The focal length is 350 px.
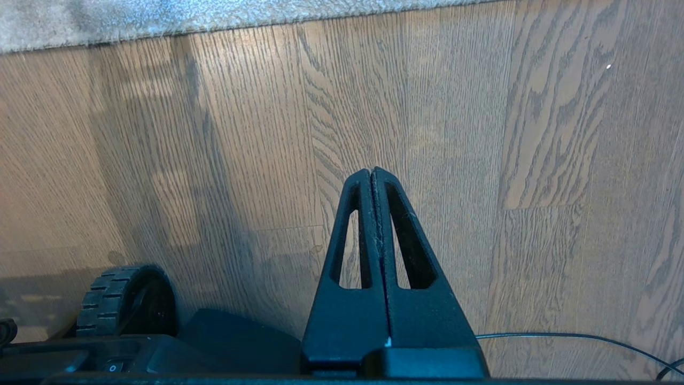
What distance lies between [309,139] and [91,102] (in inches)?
11.05

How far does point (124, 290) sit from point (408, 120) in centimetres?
42.6

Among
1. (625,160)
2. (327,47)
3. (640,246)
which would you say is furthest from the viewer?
(640,246)

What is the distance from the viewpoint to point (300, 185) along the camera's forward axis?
0.480 metres

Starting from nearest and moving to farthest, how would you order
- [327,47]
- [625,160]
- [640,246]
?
[327,47] → [625,160] → [640,246]

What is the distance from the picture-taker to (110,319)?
425 millimetres

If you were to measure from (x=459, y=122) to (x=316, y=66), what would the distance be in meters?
0.194

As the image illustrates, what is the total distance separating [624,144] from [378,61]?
0.346 m

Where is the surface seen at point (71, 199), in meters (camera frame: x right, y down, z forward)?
(-0.390, 0.005, 0.494)

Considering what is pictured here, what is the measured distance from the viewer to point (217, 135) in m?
0.454

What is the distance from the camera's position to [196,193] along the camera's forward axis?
0.489 m

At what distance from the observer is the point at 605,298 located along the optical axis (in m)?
0.553

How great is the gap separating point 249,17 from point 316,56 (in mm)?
86

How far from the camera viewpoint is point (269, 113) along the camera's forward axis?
17.37 inches

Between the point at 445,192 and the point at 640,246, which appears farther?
the point at 640,246

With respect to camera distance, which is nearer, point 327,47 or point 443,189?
point 327,47

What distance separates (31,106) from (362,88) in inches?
16.65

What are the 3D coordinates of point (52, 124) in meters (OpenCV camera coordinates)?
(-0.380, -0.093, 0.450)

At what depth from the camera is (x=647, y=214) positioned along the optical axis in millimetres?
498

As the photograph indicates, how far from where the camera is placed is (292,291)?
1.816 feet

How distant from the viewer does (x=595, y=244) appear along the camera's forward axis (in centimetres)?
51.2

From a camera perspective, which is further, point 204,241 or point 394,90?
point 204,241

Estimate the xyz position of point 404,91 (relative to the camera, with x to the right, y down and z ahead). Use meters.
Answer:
(0.076, -0.129, 0.425)
